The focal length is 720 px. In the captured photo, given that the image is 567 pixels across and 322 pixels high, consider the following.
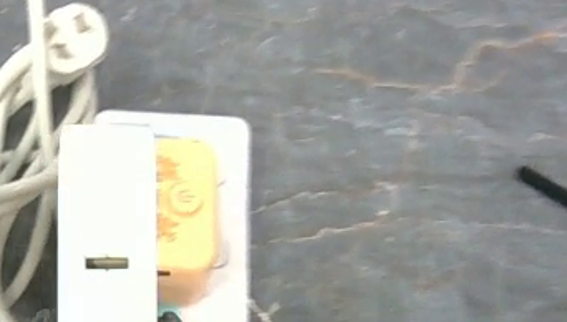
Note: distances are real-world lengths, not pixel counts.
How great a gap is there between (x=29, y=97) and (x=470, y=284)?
0.806 ft

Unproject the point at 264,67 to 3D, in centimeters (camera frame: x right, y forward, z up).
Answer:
(-1.3, 41.9, 5.2)

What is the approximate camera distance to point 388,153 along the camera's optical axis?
41.2 centimetres

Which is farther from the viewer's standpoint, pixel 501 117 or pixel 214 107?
pixel 501 117

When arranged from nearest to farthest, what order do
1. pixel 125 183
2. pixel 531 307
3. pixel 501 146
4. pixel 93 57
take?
pixel 125 183, pixel 93 57, pixel 531 307, pixel 501 146

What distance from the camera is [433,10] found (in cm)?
46.0

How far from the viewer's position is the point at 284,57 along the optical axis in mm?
424

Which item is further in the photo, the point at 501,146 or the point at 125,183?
the point at 501,146

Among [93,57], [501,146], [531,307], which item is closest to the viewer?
[93,57]

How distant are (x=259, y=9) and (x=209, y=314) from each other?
195 mm

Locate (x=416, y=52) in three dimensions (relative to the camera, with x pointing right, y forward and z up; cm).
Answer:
(7.2, 44.5, 6.0)

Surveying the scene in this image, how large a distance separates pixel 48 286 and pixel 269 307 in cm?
11.0

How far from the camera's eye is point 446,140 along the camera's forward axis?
42.3 cm

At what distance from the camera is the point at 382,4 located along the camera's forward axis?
1.491 ft

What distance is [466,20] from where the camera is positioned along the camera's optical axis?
1.513 feet

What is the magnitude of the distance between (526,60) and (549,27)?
0.029m

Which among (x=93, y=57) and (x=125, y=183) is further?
(x=93, y=57)

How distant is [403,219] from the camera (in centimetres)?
39.6

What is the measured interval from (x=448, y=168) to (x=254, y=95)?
4.36 inches

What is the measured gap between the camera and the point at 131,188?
116mm

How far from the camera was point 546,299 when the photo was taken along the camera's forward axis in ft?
1.293

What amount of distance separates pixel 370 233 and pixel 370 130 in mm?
60

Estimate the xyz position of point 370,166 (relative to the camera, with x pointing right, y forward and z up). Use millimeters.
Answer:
(44, 406, -4)
